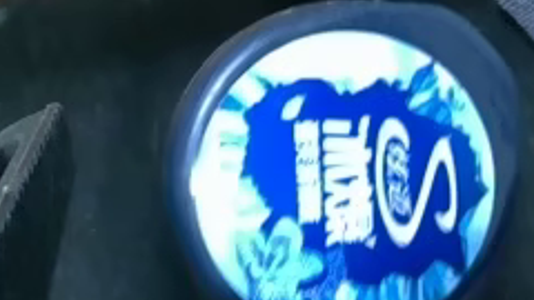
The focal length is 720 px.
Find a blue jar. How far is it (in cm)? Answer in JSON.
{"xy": [343, 134], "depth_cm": 9.3}
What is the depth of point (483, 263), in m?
0.097
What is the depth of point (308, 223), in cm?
9.3
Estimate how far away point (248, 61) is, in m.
0.093
